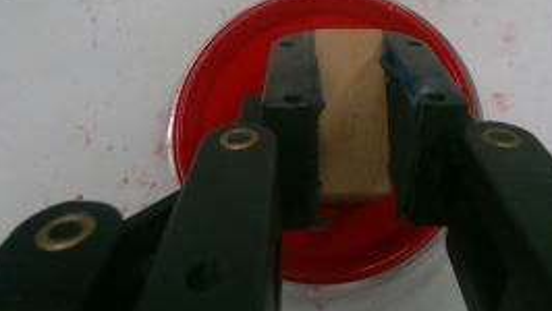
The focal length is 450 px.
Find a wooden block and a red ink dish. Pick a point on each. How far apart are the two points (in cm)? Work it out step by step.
Wooden block: at (351, 127), depth ≈ 10.1 cm
Red ink dish: at (368, 241), depth ≈ 10.6 cm
Difference in the image plane ≈ 2.7 cm
Depth difference = 10.6 − 10.1 = 0.5 cm
Total distance = √(difference in the image plane² + depth difference²) = √(2.7² + 0.5²) = 2.7 cm
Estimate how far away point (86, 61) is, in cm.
13.8
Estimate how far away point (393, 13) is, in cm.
11.7
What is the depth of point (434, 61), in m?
0.095
